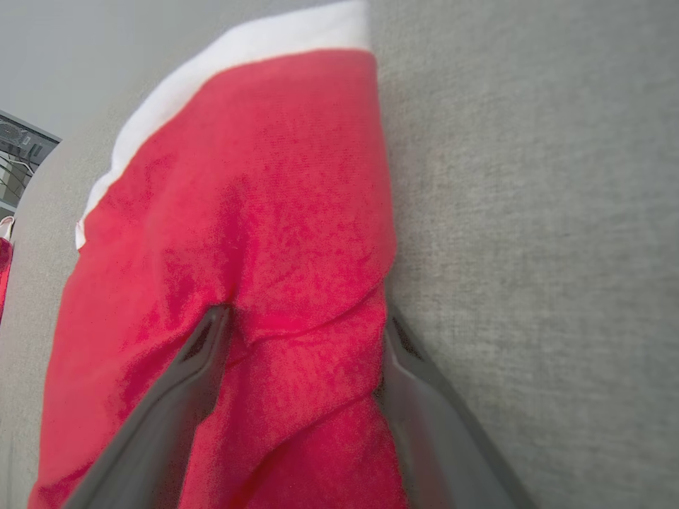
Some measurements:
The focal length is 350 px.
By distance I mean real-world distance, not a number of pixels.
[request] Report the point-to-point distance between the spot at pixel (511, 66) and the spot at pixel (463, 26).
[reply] 0.9 in
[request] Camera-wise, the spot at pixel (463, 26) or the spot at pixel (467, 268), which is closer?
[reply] the spot at pixel (467, 268)
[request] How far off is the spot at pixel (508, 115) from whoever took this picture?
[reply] 3.5 in
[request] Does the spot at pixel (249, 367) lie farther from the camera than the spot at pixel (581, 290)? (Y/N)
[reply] Y
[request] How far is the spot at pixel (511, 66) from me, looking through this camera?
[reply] 3.7 in
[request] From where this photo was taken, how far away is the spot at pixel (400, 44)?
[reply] 4.6 in
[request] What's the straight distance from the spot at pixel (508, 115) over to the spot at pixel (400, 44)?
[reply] 1.9 in
